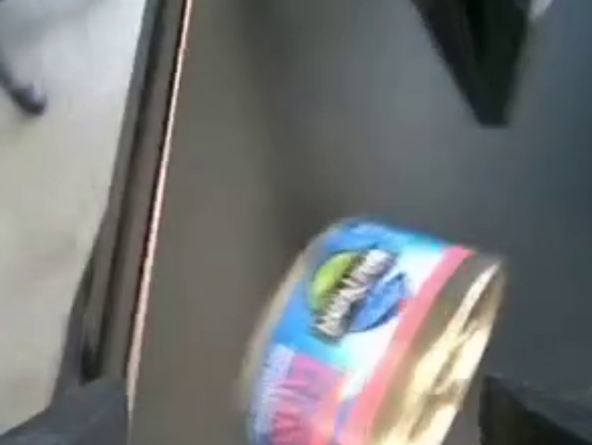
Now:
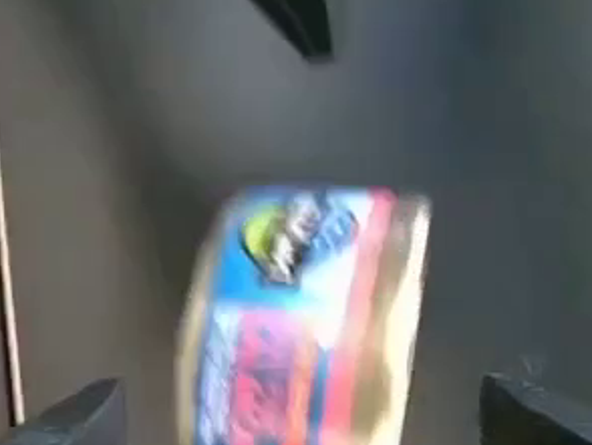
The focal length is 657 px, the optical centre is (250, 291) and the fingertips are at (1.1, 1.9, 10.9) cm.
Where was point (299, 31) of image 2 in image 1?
[478, 99]
